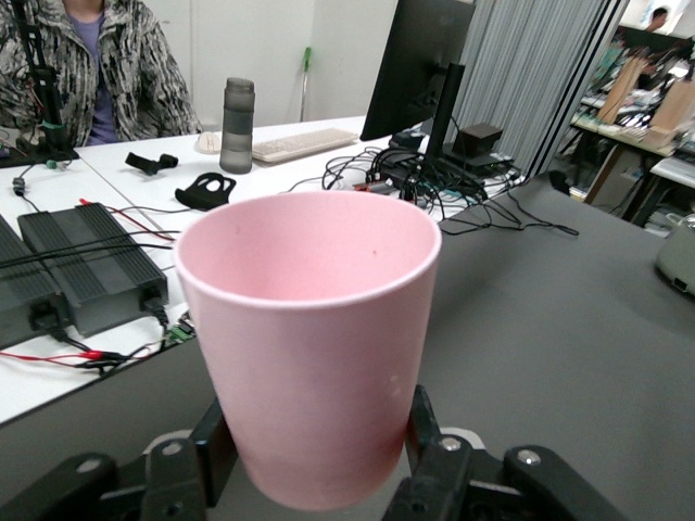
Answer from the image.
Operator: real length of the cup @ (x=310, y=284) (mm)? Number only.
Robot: 96
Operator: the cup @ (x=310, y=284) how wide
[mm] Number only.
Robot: 57
